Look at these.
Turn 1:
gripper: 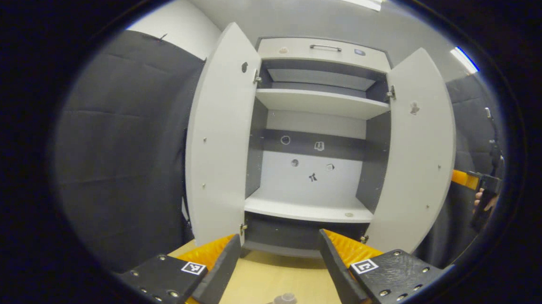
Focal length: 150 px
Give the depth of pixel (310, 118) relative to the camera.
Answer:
About 69.1 cm
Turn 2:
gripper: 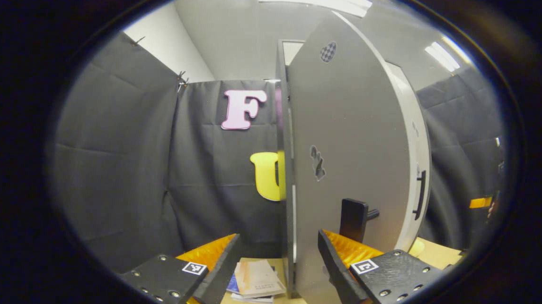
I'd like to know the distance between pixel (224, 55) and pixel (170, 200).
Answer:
About 193.5 cm
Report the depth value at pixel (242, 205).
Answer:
About 75.3 cm
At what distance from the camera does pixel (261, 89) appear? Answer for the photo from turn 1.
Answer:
About 48.7 cm
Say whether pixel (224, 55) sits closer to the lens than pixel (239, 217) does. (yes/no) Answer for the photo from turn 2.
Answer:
No
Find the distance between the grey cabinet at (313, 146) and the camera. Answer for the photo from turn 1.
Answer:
About 69.7 cm
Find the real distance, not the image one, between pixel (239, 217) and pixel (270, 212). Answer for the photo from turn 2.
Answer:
About 17.5 cm
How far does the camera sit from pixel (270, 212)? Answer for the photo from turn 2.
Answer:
About 76.9 cm
